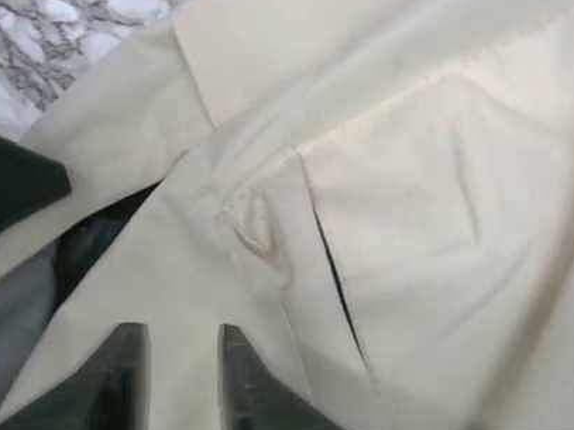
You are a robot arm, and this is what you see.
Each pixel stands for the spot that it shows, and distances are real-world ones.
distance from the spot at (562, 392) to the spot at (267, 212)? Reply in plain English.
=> Around 0.098 metres.
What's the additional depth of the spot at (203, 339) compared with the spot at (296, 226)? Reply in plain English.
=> About 0.031 metres.
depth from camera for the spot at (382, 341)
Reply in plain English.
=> It's roughly 0.188 metres from the lens.
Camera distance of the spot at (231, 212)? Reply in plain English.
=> That's 0.200 metres.
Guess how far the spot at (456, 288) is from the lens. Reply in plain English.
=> Roughly 0.182 metres from the viewpoint.
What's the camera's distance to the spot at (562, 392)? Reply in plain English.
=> Somewhere near 0.174 metres.
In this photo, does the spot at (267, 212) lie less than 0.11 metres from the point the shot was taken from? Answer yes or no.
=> no
